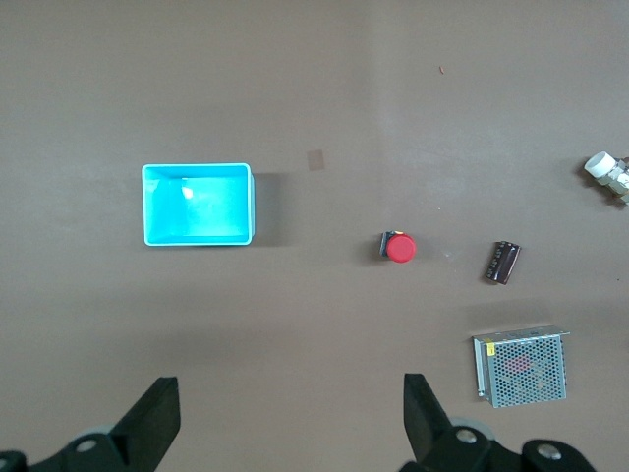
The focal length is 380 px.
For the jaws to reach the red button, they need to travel 0.120 m to the right, 0.024 m up and 0.346 m forward.
